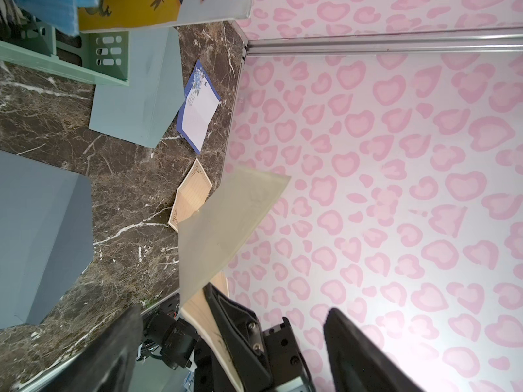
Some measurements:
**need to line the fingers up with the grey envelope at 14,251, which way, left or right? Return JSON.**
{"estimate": "left"}

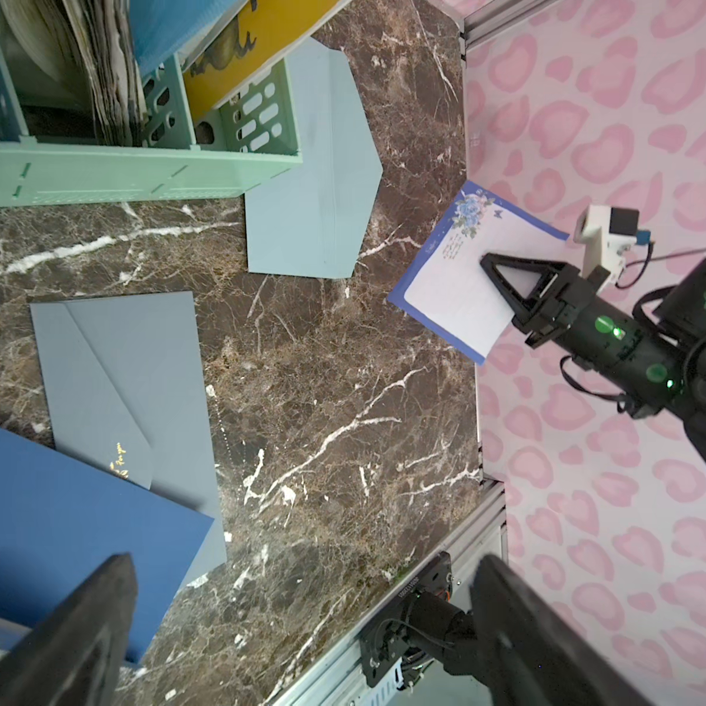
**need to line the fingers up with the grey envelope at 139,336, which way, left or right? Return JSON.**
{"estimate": "left"}

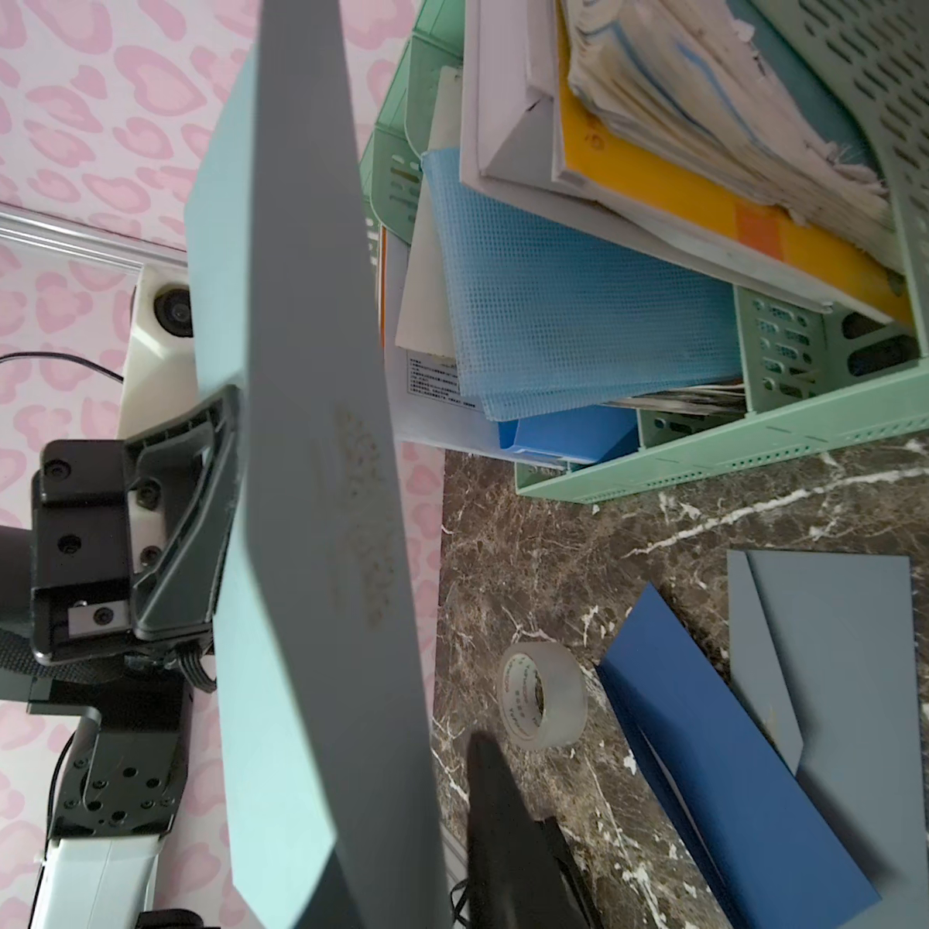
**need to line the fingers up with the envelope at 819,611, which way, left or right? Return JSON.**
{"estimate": "right"}

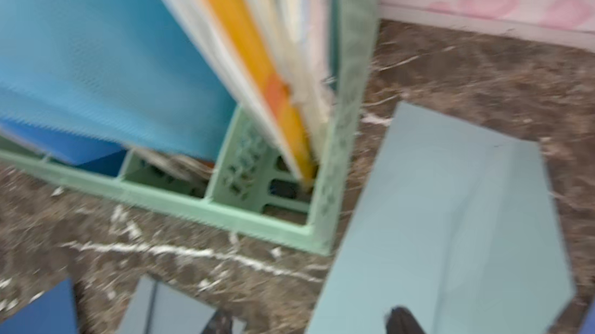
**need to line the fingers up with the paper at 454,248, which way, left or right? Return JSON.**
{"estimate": "right"}

